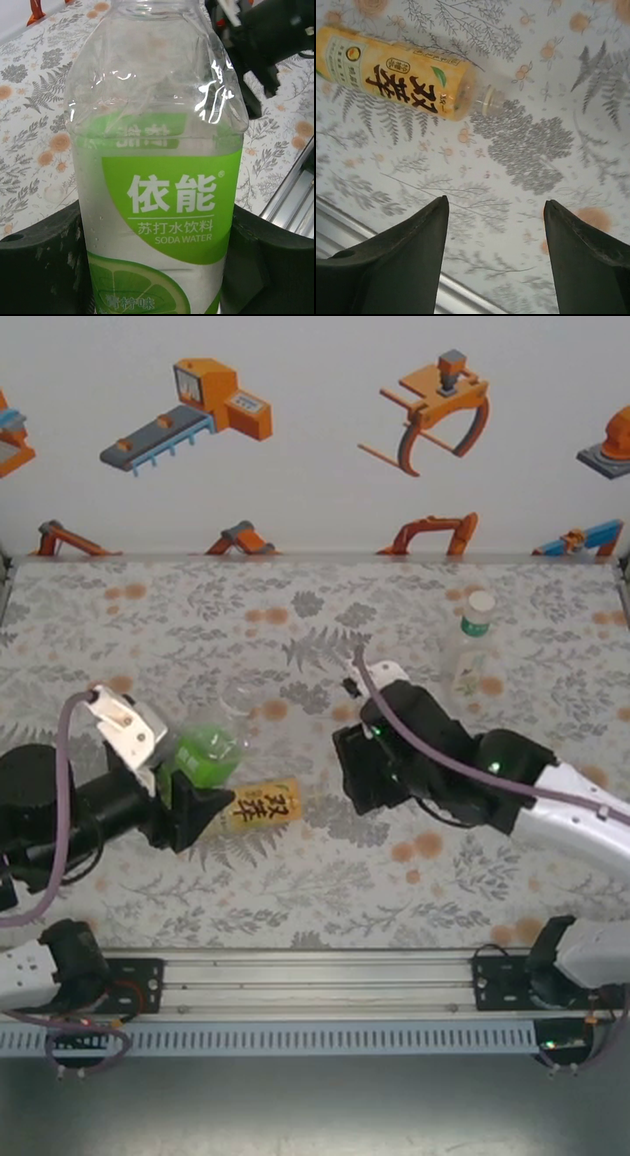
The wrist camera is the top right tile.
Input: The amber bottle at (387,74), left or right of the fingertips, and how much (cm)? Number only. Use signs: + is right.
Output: -10.6
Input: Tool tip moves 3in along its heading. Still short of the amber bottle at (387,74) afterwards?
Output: Yes
